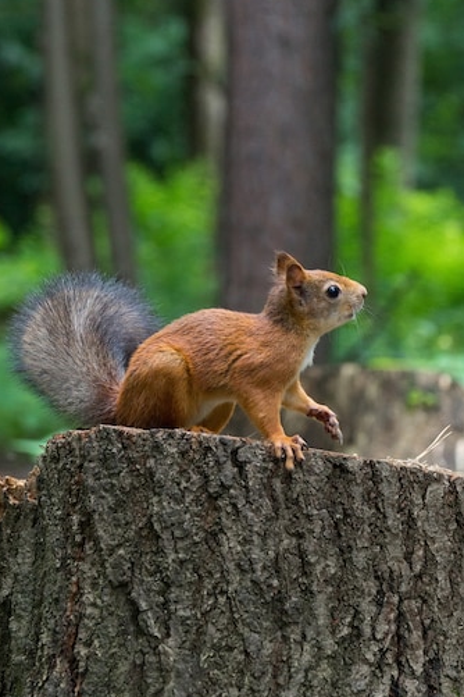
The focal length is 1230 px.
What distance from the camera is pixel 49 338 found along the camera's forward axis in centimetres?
358

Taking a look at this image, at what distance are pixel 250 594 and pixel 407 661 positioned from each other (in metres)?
0.42

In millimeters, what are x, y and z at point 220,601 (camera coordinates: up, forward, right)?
(-597, 2895, -28)

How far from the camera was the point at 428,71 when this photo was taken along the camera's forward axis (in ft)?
80.7

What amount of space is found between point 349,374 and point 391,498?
128 inches

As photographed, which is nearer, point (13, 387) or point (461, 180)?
point (13, 387)

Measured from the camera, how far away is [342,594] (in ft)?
9.64

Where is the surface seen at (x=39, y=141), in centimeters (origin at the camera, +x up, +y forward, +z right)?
(323, 1919, -301)

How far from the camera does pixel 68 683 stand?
2.92 meters

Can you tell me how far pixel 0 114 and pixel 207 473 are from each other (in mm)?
18714

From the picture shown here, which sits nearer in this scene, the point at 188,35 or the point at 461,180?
the point at 188,35

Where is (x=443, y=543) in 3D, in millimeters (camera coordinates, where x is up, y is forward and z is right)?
(-477, 2994, 519)

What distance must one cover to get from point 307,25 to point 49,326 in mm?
4556

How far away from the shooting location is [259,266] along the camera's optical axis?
7.42 meters

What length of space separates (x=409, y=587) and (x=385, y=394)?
3175 millimetres

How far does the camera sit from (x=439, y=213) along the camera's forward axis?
14.6 m

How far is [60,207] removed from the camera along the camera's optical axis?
10.4 metres

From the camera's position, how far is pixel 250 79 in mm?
7629

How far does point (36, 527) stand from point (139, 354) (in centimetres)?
52

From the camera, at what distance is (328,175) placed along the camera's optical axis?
778 cm

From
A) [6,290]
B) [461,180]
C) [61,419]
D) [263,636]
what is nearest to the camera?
[263,636]

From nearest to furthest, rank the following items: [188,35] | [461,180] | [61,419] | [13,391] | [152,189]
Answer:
[61,419] < [13,391] < [152,189] < [188,35] < [461,180]

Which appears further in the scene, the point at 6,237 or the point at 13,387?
the point at 6,237
